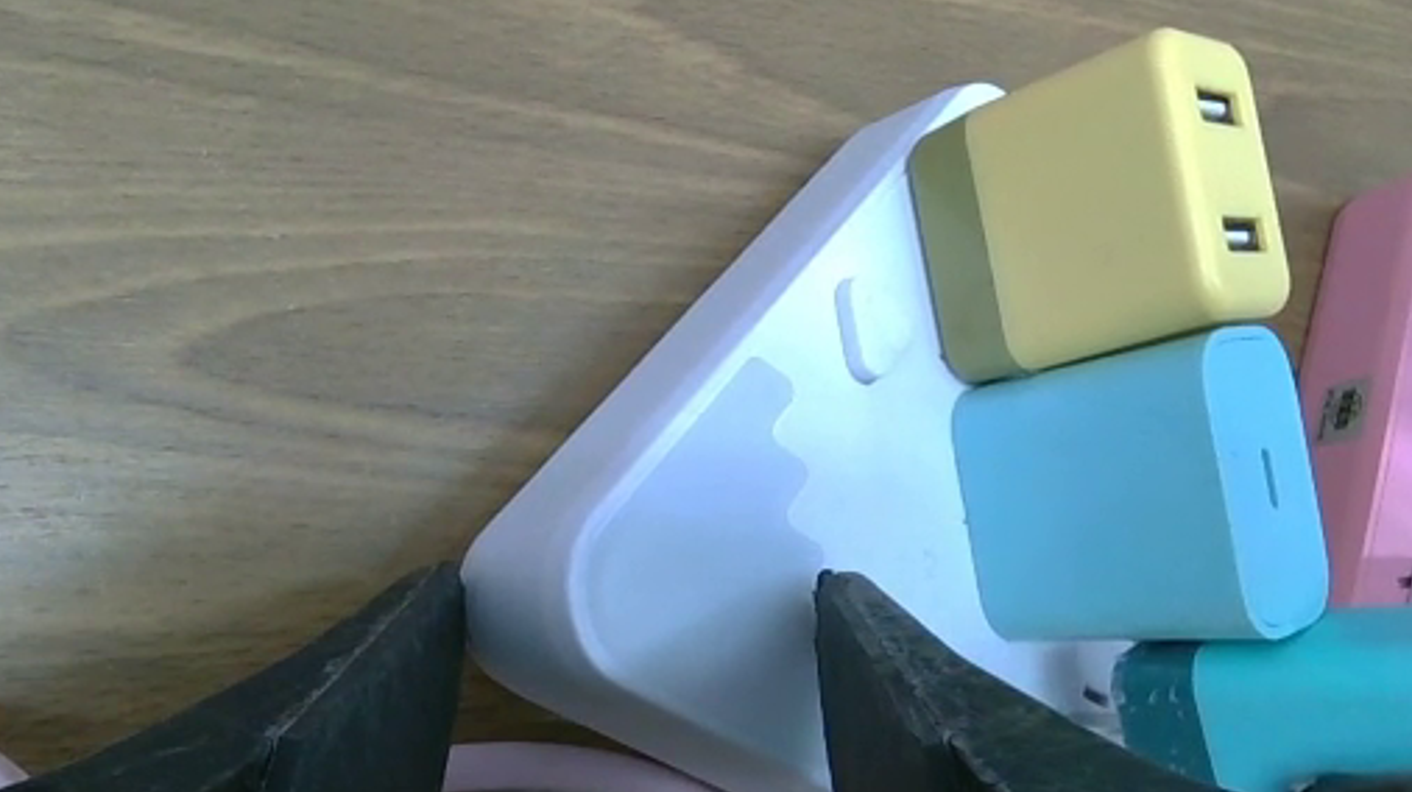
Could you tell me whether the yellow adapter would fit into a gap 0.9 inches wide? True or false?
False.

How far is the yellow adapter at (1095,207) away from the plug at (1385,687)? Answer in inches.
The distance is about 2.9 inches.

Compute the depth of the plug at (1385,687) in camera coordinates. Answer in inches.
Roughly 5.4 inches from the viewpoint.

